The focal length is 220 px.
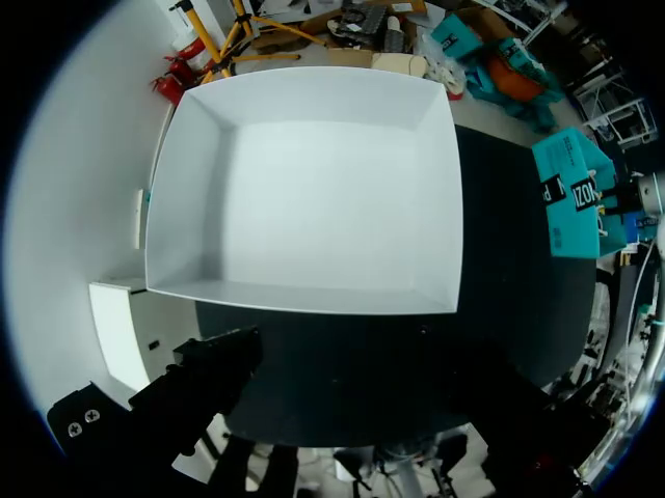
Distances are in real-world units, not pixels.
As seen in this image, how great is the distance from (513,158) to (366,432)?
689mm

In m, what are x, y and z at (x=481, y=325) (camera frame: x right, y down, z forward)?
(0.281, 0.139, 0.348)

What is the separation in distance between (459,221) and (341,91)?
24.3 centimetres

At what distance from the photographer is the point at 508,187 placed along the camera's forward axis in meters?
0.347

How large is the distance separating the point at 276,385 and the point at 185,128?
46.9cm

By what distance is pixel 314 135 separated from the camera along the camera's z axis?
341 millimetres

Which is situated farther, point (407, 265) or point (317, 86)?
point (407, 265)

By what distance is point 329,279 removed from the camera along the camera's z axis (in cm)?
34.5

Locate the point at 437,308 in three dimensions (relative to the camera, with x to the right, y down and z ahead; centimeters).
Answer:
(10.6, 5.8, 21.3)

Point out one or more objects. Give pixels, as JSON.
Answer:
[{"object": "teal shoebox", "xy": [570, 197]}]

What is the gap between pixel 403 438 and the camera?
35.0cm

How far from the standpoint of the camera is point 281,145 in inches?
13.43

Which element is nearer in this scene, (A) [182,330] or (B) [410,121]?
(B) [410,121]

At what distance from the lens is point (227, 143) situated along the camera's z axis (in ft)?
1.116

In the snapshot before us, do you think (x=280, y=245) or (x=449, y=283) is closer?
(x=449, y=283)

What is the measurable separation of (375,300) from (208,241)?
0.981 feet

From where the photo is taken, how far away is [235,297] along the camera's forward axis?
0.228m

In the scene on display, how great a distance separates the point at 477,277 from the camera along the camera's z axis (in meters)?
0.348
